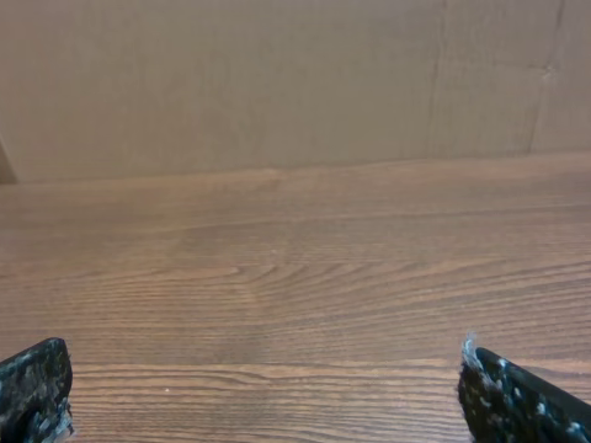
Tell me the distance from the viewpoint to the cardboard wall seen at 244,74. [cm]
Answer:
55.9
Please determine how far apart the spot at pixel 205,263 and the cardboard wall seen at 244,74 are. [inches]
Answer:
11.4
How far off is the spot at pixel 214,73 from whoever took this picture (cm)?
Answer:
55.8
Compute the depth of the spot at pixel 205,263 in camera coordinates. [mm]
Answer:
415
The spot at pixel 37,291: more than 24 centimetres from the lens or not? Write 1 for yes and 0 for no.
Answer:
1
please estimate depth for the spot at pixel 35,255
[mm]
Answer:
450
